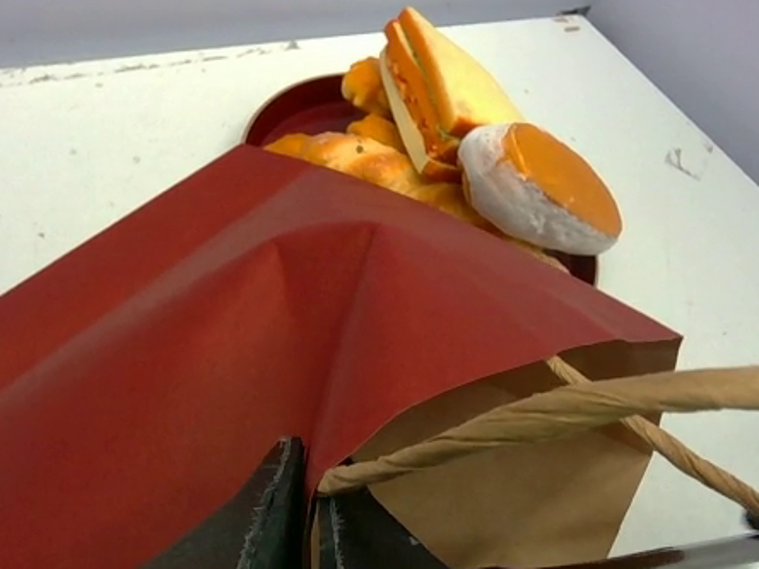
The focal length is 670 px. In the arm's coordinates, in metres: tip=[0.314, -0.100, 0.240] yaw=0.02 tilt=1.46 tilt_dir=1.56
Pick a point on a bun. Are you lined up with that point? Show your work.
Bun: pixel (529, 185)
Where the gripper would land if it went straight down: (319, 447)
Offset right in the picture ~ 0.140 m
Offset up in the picture ~ 0.225 m
Picture right, in the arm's axes = (cos(yaw), sin(yaw)) = (cos(0.02), sin(0.02)) = (1.000, 0.020)
Picture up, in the arm's axes = (-sin(yaw), cos(yaw)) = (-0.020, 1.000)
Move = offset right * picture right + offset up * picture up = 0.140 * (1.000, 0.020) + 0.225 * (-0.020, 1.000) = (0.136, 0.228) m
Goal = tip + move = (0.314, -0.100) + (0.136, 0.228) = (0.450, 0.128) m
Length of the move = sqrt(0.136**2 + 0.228**2) = 0.265 m
Lined up (within 0.02 m)? 0.265 >= 0.02, so no
